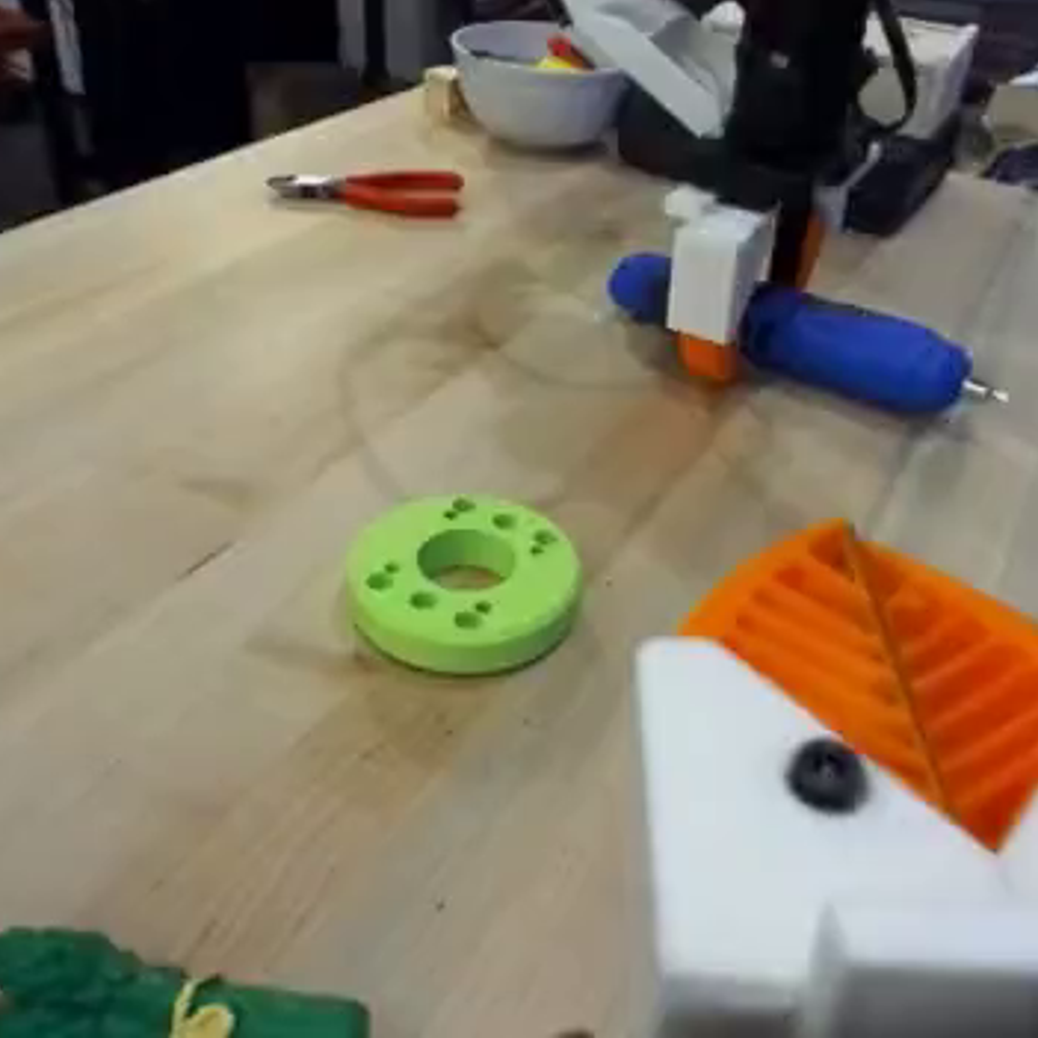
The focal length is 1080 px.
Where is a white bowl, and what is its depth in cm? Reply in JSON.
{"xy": [527, 84], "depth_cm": 80.6}
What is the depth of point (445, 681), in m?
0.388
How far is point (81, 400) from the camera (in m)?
0.516
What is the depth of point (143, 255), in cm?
64.8
